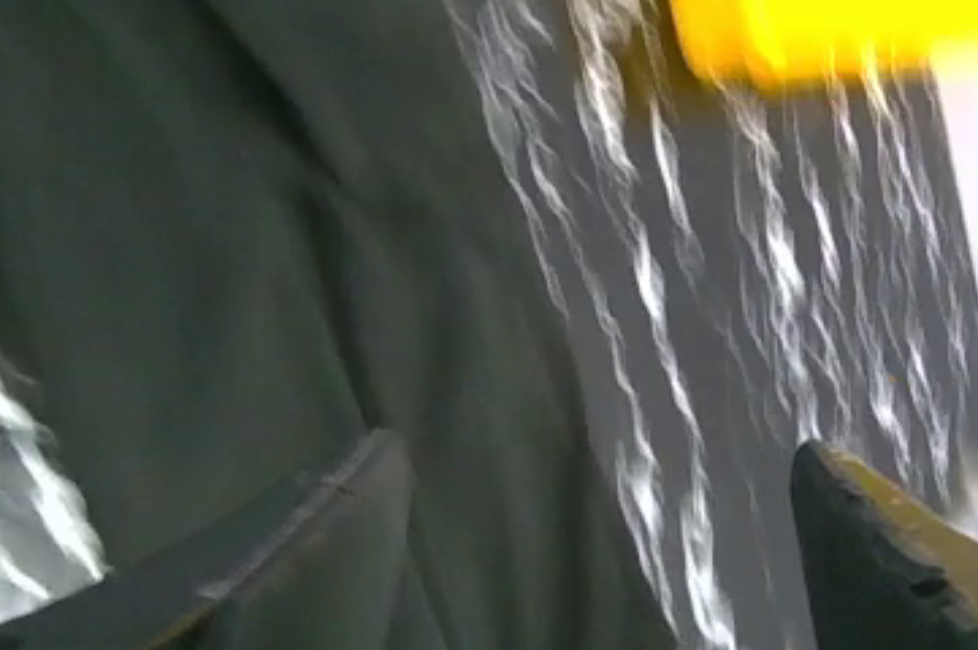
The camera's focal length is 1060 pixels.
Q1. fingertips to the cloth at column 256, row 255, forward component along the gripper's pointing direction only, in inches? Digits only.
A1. 7.3

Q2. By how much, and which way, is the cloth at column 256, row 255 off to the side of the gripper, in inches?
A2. 5.1 to the left

